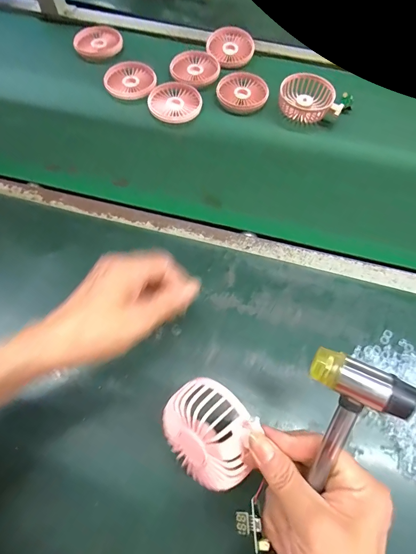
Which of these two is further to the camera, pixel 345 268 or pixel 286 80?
pixel 286 80

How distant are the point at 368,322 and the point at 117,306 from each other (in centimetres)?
29.5

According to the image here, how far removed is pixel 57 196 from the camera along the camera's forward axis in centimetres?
44.3

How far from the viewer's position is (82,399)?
1.125 feet

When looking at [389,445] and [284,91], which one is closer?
[389,445]

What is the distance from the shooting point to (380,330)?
37.5 cm

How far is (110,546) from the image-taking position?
0.949 feet

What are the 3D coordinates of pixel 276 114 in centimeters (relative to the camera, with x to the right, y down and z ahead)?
(11.6, -27.4, 53.7)

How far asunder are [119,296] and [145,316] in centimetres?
2.5

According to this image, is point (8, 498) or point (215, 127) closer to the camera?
point (8, 498)

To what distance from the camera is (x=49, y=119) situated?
48.9 cm

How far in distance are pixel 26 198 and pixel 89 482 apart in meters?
0.36

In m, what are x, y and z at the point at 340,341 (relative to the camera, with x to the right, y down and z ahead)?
(0.153, 0.075, 0.368)

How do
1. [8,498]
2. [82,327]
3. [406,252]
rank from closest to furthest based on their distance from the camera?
[82,327] < [8,498] < [406,252]

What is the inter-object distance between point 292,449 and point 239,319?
168 millimetres

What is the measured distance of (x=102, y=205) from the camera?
1.461 ft

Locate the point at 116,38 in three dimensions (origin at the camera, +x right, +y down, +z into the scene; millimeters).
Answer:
(-171, -447, 596)

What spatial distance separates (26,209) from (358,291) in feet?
1.47

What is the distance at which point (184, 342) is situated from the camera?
1.199 ft

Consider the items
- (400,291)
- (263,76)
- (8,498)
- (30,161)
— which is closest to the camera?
(8,498)

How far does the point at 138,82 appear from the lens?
1.810ft

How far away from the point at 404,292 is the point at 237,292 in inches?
8.12

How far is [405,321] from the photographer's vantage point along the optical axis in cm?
37.8
